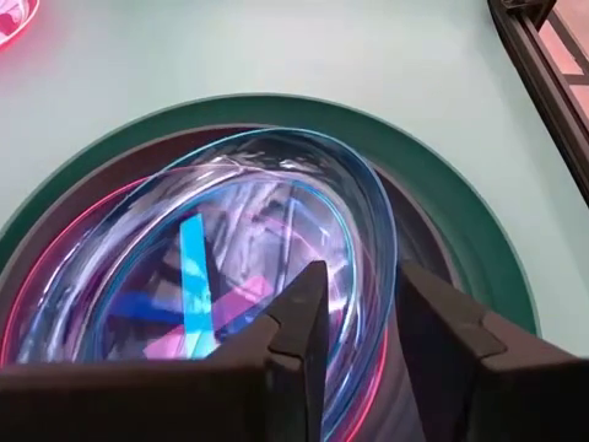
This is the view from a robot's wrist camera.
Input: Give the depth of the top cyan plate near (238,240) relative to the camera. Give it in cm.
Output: 18.8 centimeters.
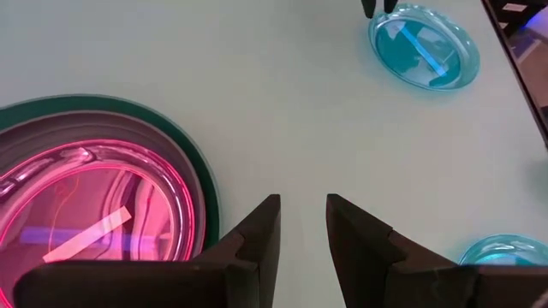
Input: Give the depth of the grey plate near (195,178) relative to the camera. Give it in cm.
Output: 22.8 centimeters.
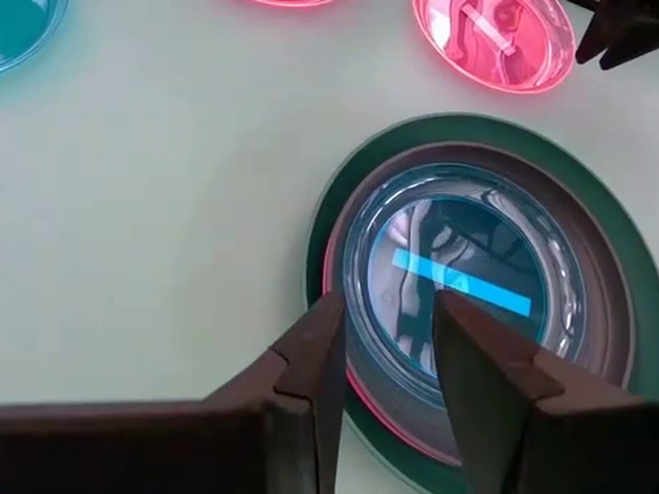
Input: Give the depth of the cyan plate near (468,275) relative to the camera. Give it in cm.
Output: 28.6 centimeters.
